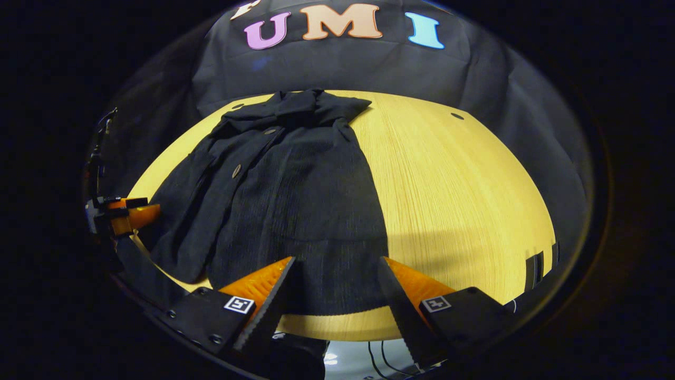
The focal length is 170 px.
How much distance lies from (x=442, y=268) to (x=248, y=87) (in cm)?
114.2

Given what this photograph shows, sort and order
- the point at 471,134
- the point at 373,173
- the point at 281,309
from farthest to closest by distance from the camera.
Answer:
the point at 471,134, the point at 373,173, the point at 281,309

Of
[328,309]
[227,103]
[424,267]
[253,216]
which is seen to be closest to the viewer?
[328,309]

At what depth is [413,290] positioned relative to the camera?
91 millimetres

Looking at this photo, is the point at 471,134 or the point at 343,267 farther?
the point at 471,134

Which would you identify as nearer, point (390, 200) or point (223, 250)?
point (223, 250)

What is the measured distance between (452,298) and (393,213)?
13.6 centimetres

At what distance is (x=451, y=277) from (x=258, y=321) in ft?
0.596

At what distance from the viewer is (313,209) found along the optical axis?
0.191m

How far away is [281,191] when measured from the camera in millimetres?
197

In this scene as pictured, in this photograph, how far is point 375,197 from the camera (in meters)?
0.204

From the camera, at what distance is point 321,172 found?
0.740 feet

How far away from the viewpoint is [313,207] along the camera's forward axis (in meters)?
0.193

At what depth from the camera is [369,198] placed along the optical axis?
20.2 cm

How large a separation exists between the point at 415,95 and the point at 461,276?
32.19 inches

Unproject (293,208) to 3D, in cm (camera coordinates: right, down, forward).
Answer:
(-4.5, 0.3, 18.8)

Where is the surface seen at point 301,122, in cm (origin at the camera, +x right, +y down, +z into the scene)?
(-6.2, -18.4, 29.7)

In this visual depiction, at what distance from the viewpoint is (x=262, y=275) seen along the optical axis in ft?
0.373

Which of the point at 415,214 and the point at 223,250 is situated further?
the point at 415,214

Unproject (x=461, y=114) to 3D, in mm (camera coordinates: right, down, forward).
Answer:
(527, -429, 477)

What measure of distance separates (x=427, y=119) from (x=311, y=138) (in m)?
0.353

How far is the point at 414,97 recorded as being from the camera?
1.911 ft

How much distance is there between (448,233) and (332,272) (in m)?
0.142
